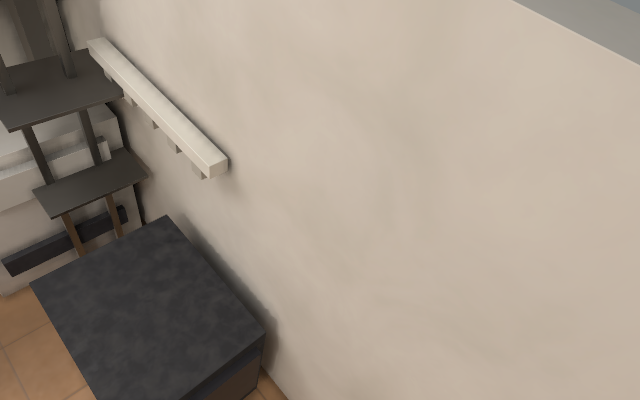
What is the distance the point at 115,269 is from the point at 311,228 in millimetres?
797

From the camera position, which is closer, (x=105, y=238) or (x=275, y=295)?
(x=275, y=295)

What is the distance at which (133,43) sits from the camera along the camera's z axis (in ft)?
4.278

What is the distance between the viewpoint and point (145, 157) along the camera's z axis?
68.07 inches

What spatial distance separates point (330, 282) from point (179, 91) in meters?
0.685

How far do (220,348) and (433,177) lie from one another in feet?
3.095

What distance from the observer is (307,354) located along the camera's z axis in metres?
1.395

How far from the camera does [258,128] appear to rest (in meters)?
0.992

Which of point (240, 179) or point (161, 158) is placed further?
point (161, 158)

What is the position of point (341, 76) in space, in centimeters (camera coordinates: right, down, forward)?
(3.6, -20.9, 72.2)

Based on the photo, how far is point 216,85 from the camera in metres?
1.046

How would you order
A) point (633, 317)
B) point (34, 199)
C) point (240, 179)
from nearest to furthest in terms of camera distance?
point (633, 317)
point (240, 179)
point (34, 199)

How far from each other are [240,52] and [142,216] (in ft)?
5.129

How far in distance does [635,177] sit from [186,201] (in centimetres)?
141.4

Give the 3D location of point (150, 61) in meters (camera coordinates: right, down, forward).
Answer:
(-0.504, -0.412, 1.271)

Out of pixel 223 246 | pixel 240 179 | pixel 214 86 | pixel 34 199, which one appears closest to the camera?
pixel 214 86

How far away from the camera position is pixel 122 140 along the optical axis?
186.3 centimetres

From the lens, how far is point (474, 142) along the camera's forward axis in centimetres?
59.2

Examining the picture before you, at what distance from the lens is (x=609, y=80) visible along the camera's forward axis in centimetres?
44.3

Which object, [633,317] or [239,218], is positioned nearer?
[633,317]

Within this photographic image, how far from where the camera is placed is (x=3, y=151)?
4.792 feet

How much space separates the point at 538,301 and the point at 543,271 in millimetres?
58

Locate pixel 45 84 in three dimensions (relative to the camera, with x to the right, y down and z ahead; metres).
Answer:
(-0.870, -0.366, 1.353)
